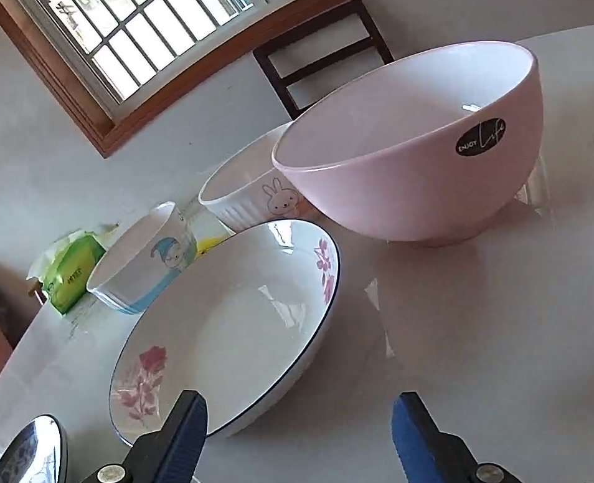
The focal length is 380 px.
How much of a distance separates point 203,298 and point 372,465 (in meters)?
0.188

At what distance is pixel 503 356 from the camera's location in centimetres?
13.4

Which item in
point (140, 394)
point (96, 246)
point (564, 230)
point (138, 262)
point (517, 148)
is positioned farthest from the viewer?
point (96, 246)

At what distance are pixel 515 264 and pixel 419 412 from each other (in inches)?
4.43

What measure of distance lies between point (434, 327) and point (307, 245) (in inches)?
3.88

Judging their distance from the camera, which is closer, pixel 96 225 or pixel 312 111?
pixel 312 111

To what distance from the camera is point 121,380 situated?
224mm

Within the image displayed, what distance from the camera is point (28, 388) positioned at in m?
0.421

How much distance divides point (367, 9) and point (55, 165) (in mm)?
1295

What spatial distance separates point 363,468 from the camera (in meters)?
0.129

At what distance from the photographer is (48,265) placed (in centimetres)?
55.8

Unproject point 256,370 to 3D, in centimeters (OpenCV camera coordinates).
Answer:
(-2.3, 7.2, 20.7)

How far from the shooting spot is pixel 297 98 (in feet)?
3.634

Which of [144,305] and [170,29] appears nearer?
[144,305]

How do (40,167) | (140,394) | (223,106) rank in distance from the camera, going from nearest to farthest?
(140,394), (223,106), (40,167)

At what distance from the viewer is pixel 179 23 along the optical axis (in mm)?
1200

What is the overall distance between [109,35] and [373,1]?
1.003m

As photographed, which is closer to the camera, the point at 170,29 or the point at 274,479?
the point at 274,479

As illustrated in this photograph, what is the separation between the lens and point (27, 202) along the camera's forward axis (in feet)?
4.850

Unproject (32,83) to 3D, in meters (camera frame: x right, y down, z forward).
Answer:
(-1.007, -0.659, 1.135)

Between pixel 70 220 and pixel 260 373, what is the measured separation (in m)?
1.658

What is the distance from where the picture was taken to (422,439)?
78 mm

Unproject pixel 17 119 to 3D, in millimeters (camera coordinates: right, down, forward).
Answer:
(-1150, -561, 1231)
